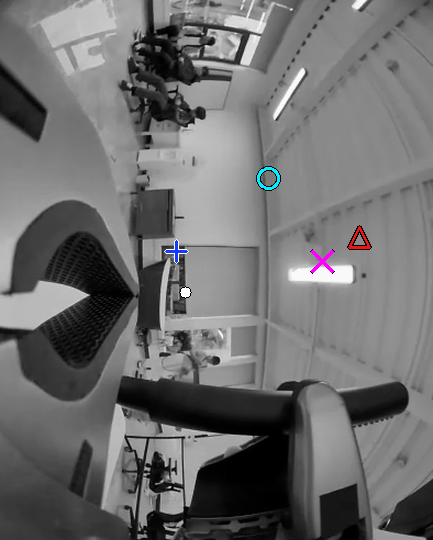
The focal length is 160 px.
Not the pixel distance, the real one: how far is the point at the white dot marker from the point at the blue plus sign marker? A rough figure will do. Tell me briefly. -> Best guess: 0.9 m.
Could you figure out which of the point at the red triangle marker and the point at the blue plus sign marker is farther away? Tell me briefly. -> Probably the point at the blue plus sign marker.
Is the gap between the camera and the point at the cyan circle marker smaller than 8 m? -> Yes
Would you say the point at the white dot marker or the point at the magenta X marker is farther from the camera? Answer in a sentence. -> The point at the white dot marker, it's more distant.
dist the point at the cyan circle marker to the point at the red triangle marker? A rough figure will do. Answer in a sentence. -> The distance is about 2.5 m.
